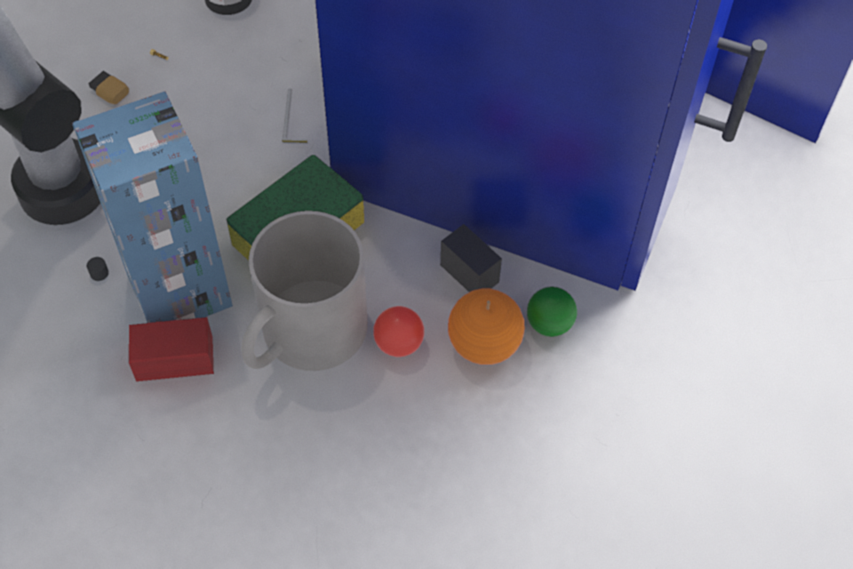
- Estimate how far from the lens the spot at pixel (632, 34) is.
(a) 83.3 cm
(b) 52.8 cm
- (a)
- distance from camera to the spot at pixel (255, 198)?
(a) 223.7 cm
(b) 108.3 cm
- (b)
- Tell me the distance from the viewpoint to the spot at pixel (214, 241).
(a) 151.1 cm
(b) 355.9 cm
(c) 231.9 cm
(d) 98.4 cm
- (d)
